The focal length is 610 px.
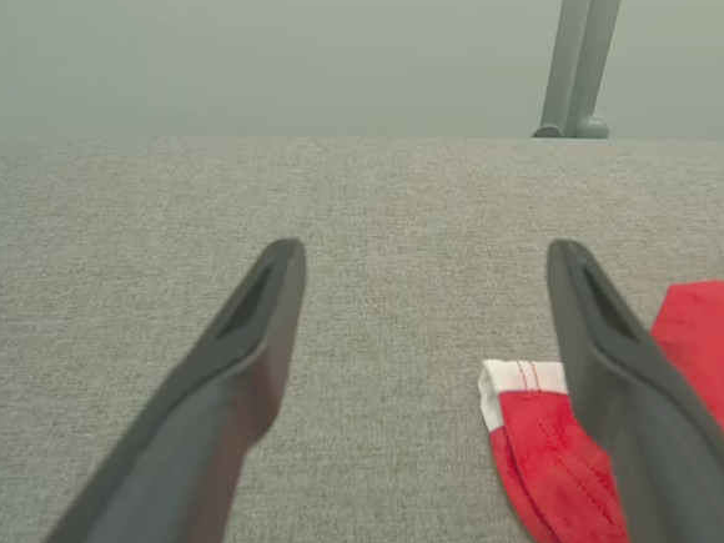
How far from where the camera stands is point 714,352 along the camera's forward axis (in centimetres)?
14.8

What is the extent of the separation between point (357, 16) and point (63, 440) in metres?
0.519

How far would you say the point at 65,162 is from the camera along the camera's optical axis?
0.349m

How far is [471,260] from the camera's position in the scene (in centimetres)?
26.5

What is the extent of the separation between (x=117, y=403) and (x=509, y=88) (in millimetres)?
562

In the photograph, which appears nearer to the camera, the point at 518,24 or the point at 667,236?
the point at 667,236

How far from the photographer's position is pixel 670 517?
0.208 feet

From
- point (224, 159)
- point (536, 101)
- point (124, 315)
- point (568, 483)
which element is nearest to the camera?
point (568, 483)

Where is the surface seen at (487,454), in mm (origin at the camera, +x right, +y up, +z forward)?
(40, -57, 191)

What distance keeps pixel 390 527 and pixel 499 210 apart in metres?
0.173

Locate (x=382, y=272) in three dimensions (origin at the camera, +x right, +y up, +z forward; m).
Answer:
(0.009, 0.000, 0.260)

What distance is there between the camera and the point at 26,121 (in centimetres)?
67.6

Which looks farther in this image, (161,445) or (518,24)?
(518,24)

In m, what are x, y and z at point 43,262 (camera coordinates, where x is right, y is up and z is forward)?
(-0.136, 0.004, 0.270)

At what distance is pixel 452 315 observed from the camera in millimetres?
238

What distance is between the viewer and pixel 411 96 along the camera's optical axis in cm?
65.8

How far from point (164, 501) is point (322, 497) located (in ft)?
0.406

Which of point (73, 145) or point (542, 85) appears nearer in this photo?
point (73, 145)

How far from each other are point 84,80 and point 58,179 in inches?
14.77

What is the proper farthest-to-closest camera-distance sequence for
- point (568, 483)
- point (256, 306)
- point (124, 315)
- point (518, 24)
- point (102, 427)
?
point (518, 24) → point (124, 315) → point (102, 427) → point (568, 483) → point (256, 306)

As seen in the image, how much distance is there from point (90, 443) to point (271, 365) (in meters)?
0.140

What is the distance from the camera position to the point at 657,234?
282 mm

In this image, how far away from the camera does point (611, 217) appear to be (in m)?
0.295
